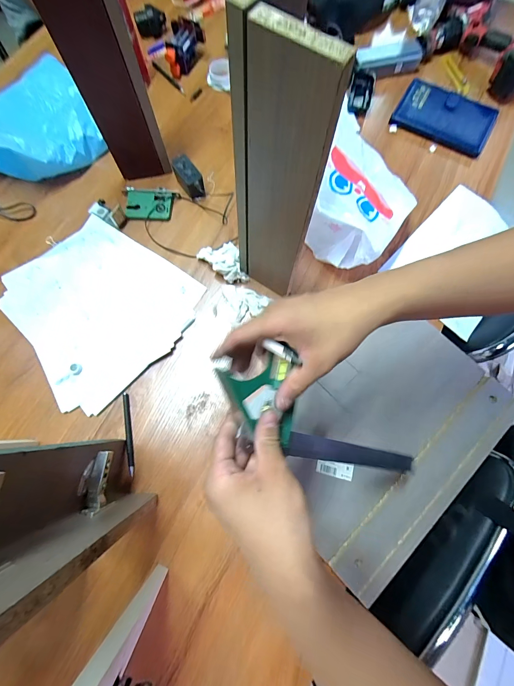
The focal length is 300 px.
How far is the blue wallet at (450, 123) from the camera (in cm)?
71.1
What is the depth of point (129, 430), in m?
0.51
